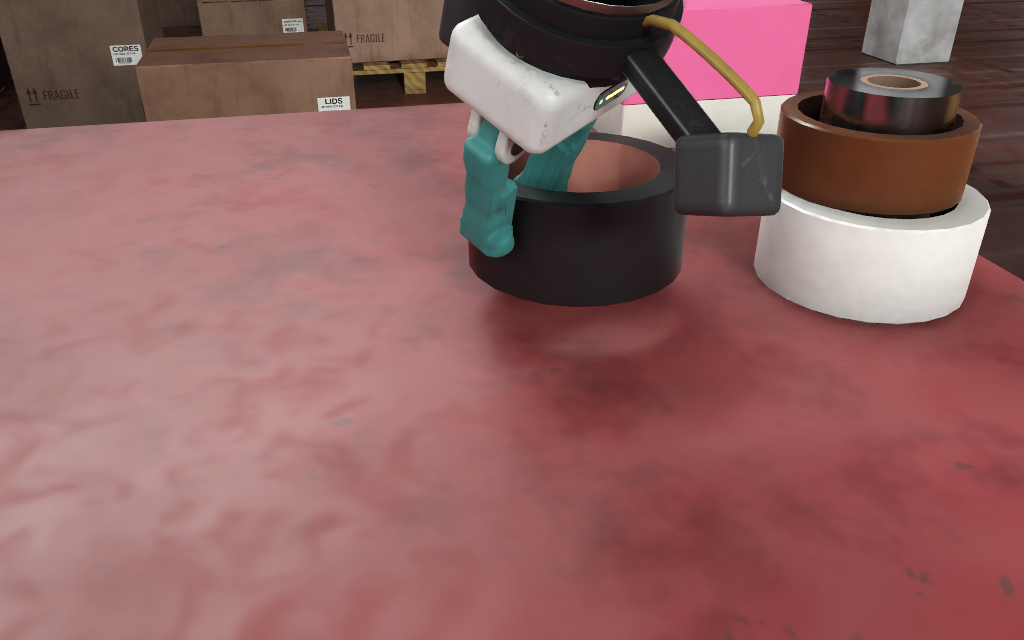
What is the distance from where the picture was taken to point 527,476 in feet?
0.980

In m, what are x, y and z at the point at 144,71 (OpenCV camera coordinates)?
(-1.201, -0.812, 2.734)

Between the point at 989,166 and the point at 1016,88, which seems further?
the point at 1016,88

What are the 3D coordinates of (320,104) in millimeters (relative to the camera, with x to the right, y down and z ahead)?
(-667, -751, 2915)

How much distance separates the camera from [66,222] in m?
0.502

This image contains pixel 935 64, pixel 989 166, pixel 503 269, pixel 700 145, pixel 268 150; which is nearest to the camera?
pixel 700 145

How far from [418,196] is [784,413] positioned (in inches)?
11.51

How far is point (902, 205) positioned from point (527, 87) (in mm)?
210

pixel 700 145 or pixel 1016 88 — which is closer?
pixel 700 145

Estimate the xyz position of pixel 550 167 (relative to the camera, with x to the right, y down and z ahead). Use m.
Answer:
(0.016, -0.064, 0.354)

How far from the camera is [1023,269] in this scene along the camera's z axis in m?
2.288

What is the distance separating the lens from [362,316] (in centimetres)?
40.1

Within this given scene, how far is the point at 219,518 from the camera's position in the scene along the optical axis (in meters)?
0.280

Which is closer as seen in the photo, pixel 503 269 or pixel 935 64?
pixel 503 269

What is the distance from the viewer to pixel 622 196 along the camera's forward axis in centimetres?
35.0

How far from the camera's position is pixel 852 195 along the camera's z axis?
0.387 meters

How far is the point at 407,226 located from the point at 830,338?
0.806 ft

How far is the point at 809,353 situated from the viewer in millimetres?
372

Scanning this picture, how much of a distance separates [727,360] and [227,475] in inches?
8.31

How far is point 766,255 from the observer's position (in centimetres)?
42.6

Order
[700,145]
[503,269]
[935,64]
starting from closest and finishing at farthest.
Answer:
[700,145] → [503,269] → [935,64]

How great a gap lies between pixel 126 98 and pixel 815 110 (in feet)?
11.219

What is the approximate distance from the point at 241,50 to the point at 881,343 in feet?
9.721
